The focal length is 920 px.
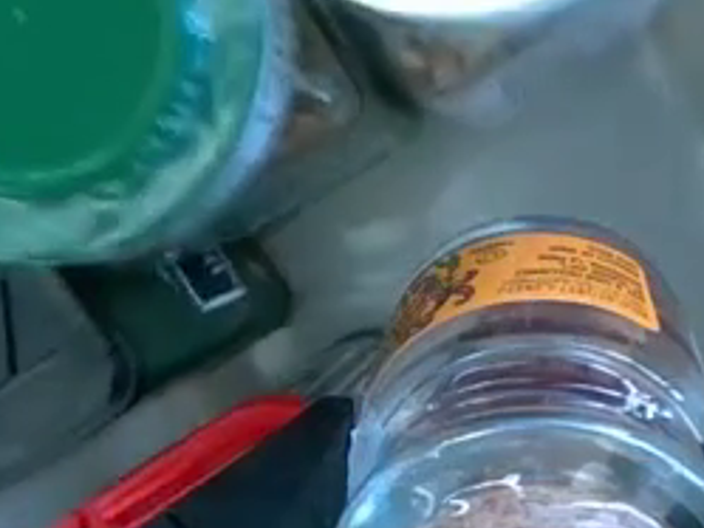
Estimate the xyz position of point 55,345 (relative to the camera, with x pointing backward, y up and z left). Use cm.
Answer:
(-11.4, -1.0, 3.5)

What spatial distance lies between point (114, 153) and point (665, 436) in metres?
0.056

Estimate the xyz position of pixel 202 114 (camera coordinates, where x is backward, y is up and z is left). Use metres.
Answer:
(-0.085, 0.013, 0.013)

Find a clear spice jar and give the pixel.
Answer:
(544, 526)

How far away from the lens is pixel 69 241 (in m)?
0.091

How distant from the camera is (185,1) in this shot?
3.23 inches

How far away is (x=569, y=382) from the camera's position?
8.3cm

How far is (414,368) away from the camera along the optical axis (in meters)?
0.093

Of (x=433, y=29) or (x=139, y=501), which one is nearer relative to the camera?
(x=433, y=29)

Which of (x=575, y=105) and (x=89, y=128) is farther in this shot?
(x=575, y=105)

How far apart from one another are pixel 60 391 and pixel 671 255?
0.389ft

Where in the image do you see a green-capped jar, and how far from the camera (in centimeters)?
[9, 4], 8.6 centimeters

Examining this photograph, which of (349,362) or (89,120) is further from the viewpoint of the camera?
(349,362)

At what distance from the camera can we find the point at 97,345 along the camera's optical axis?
113mm

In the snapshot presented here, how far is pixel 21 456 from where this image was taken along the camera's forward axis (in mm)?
116

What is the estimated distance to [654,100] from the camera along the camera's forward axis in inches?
6.89

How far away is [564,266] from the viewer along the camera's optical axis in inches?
3.98

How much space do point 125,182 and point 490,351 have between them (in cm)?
3.8

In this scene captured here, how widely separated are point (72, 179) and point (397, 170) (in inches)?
4.16
